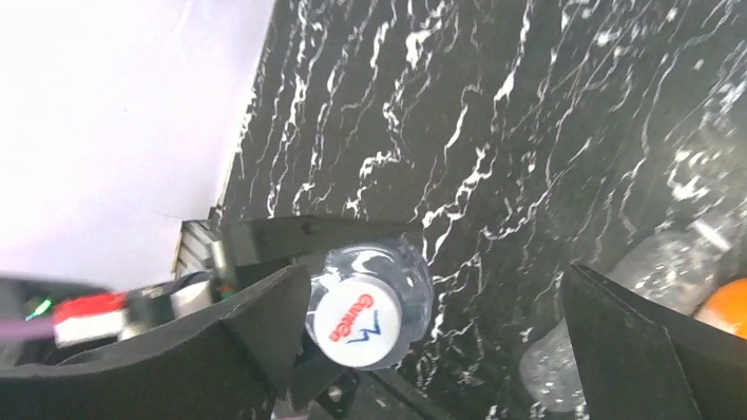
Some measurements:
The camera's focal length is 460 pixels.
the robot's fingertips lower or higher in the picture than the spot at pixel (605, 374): Higher.
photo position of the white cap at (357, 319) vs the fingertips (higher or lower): Lower.
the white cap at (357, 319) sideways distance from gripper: Left by 0.028 m.
